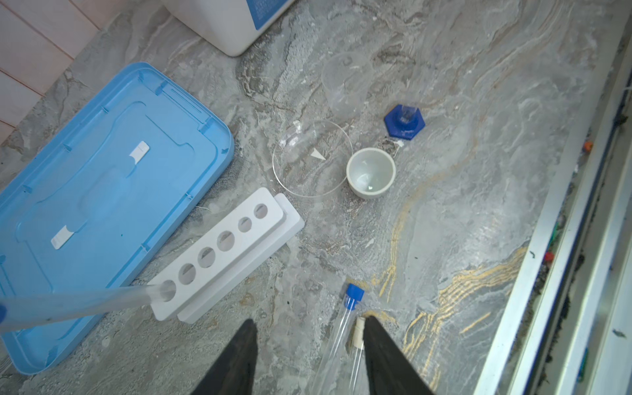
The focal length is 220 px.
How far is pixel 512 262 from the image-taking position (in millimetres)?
202

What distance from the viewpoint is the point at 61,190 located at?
30.8cm

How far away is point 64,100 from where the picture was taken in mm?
366

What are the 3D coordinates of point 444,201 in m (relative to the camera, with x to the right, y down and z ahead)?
(0.138, -0.002, 0.225)

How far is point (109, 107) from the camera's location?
1.103 ft

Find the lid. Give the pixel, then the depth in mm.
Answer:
(102, 205), 288 mm

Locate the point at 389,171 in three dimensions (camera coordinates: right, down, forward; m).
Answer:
(0.076, -0.029, 0.209)

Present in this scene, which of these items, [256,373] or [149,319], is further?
[149,319]

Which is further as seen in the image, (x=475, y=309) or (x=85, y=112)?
(x=85, y=112)

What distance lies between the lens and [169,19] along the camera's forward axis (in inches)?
14.84

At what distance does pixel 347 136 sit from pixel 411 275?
0.16 meters

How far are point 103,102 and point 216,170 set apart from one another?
0.24m

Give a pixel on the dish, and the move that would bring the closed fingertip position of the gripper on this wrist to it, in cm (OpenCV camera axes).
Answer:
(371,172), offset (6.5, -8.1, 13.4)

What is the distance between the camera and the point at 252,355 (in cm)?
8.6

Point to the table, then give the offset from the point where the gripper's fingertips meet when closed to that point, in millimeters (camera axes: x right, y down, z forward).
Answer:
(462, 205), offset (154, -49, 128)

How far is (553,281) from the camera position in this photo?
0.21m

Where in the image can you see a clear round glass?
(308,171)

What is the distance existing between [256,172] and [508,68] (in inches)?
12.31

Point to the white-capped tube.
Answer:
[357, 337]

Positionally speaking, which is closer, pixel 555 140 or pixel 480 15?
pixel 555 140

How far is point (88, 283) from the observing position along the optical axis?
0.26 meters

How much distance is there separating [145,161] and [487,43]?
451 mm
